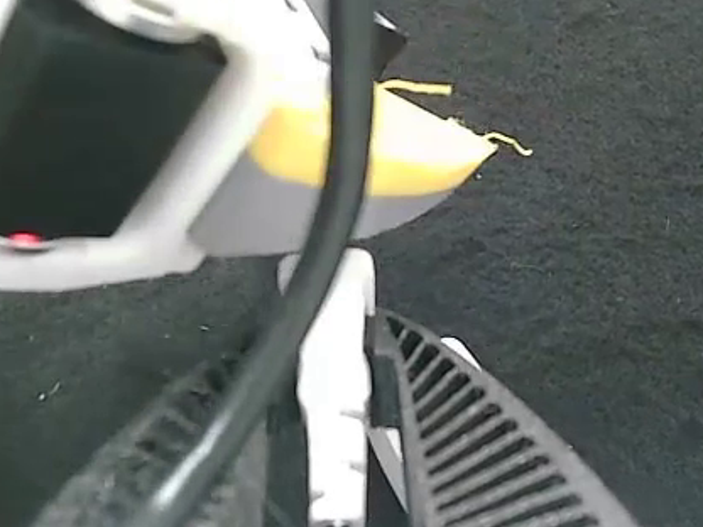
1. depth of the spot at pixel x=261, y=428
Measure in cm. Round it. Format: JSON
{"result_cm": 10}
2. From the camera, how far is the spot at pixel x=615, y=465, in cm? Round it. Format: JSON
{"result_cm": 19}
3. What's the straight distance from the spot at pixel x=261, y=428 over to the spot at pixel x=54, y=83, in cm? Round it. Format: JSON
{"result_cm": 5}
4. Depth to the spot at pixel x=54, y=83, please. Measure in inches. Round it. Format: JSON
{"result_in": 3}
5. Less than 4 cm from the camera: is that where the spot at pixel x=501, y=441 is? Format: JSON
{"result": false}
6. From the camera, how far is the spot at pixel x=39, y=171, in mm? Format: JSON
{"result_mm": 93}
